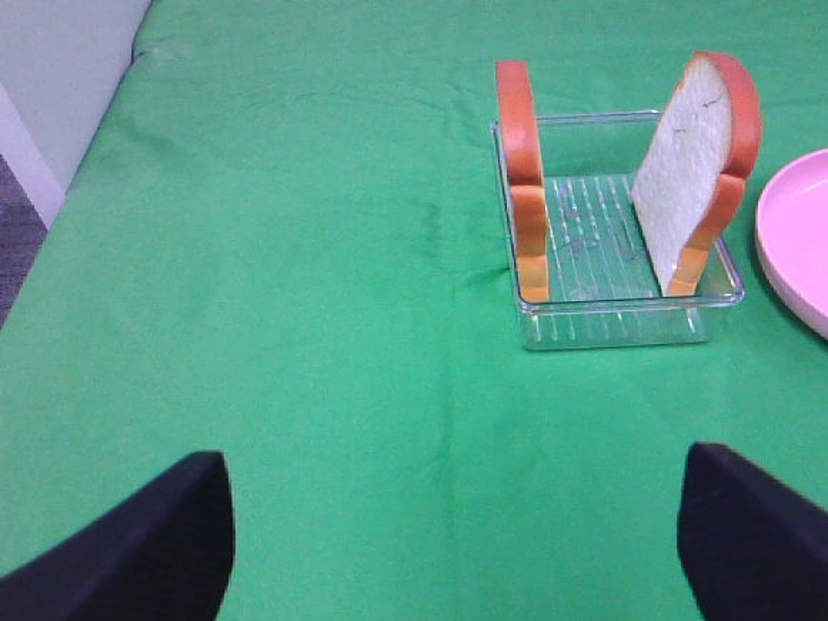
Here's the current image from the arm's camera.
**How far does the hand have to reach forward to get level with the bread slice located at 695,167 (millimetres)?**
326 millimetres

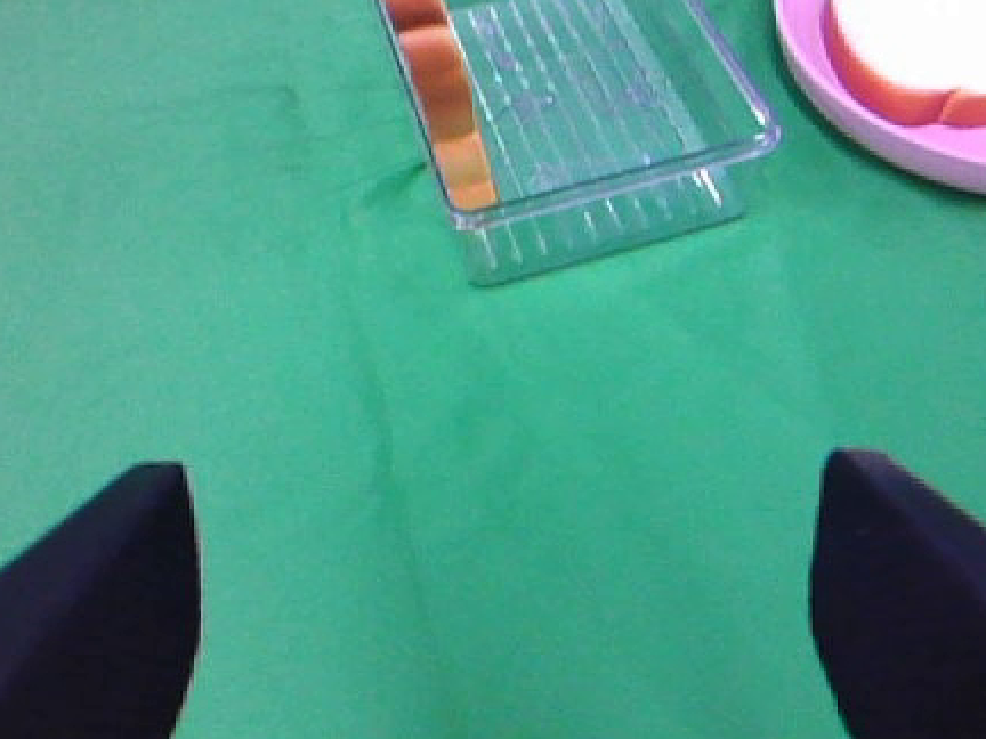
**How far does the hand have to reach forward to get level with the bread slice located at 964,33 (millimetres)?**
391 millimetres

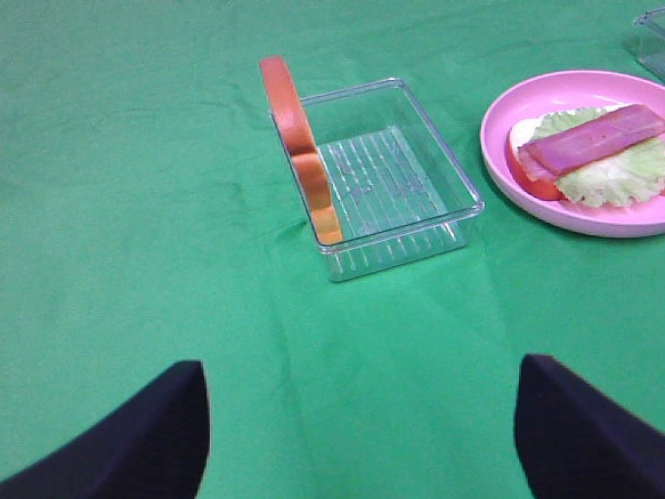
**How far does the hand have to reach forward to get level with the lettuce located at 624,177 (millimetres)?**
359 millimetres

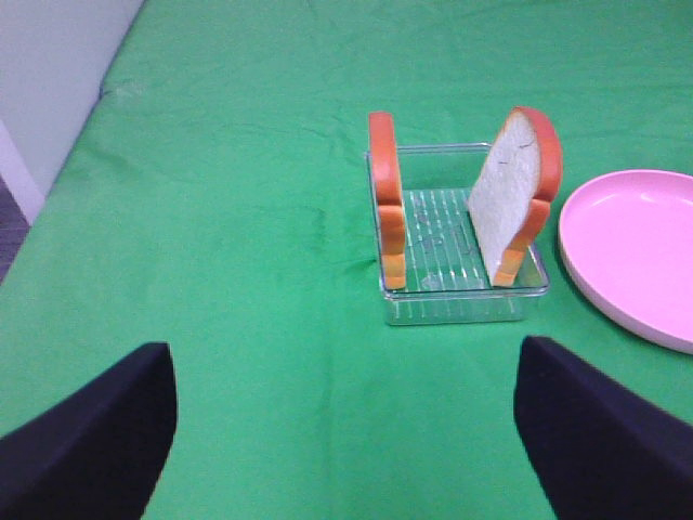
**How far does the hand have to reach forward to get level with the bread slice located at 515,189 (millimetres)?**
318 millimetres

